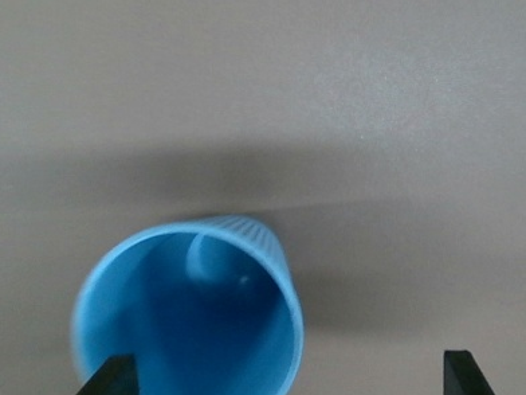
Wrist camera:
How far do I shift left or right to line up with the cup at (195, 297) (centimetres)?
left by 5.7 cm

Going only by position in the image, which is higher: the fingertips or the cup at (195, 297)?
the cup at (195, 297)

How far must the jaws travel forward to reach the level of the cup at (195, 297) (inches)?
4.4 in

